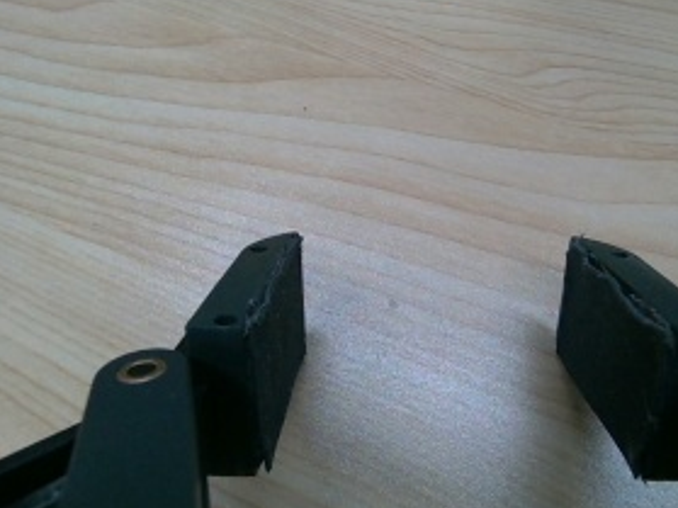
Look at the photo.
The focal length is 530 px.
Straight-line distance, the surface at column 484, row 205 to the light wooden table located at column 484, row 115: 33 mm.
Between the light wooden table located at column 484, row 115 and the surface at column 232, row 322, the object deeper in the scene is the light wooden table located at column 484, row 115.
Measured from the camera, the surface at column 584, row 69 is 157 mm away.
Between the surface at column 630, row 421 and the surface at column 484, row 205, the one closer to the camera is the surface at column 630, row 421.
